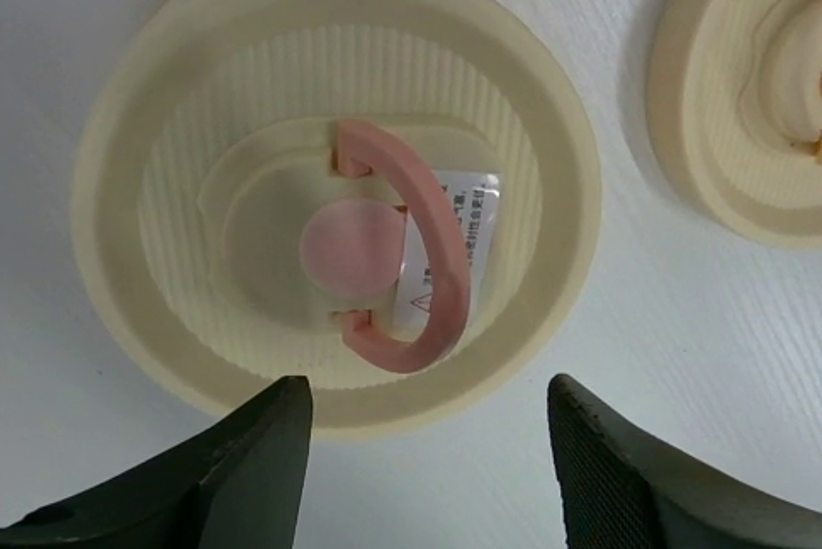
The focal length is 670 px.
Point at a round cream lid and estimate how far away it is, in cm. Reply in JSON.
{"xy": [303, 46], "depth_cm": 13.1}
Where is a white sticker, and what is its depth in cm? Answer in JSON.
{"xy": [472, 194], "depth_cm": 14.6}
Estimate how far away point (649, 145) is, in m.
0.22
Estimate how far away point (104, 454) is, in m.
0.24
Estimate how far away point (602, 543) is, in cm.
10.2
